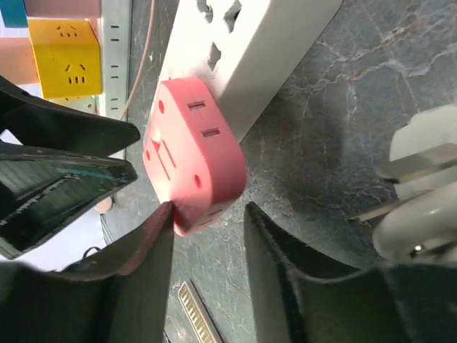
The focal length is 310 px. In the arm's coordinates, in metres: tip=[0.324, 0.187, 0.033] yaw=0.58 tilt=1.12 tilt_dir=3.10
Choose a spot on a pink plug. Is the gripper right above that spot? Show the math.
Pink plug: pixel (194, 161)
Going straight down, the gripper lands at: (258, 194)
Gap right in the picture ≈ 0.021 m, ignoring height (the point only appears left of the landing spot because of the viewpoint)
Gap up in the picture ≈ 0.032 m
Picture right, in the arm's axes = (cos(yaw), sin(yaw)) = (cos(0.58), sin(0.58)) = (0.836, 0.548)
Picture up, in the arm's axes = (-sin(yaw), cos(yaw)) = (-0.548, 0.836)
Move = gap right × picture right + gap up × picture up = 0.021 × (0.836, 0.548) + 0.032 × (-0.548, 0.836) = (0.000, 0.038) m
Goal = tip + move = (0.324, 0.187) + (0.000, 0.038) = (0.324, 0.225) m
Length of the move = √(0.000² + 0.038²) = 0.038 m
Lined up (within 0.02 m)? 0.038 ≥ 0.02, so no
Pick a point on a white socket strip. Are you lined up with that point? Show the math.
White socket strip: pixel (240, 43)
Going straight down, the gripper lands at: (258, 194)
Gap right in the picture ≈ 0.023 m, ignoring height (the point only appears left of the landing spot because of the viewpoint)
Gap up in the picture ≈ 0.072 m
Picture right, in the arm's axes = (cos(yaw), sin(yaw)) = (cos(0.58), sin(0.58)) = (0.836, 0.548)
Picture up, in the arm's axes = (-sin(yaw), cos(yaw)) = (-0.548, 0.836)
Move = gap right × picture right + gap up × picture up = 0.023 × (0.836, 0.548) + 0.072 × (-0.548, 0.836) = (-0.020, 0.073) m
Goal = tip + move = (0.324, 0.187) + (-0.020, 0.073) = (0.304, 0.260) m
Length of the move = √((-0.020)² + 0.073²) = 0.076 m
Lined up (within 0.02 m)? 0.076 ≥ 0.02, so no
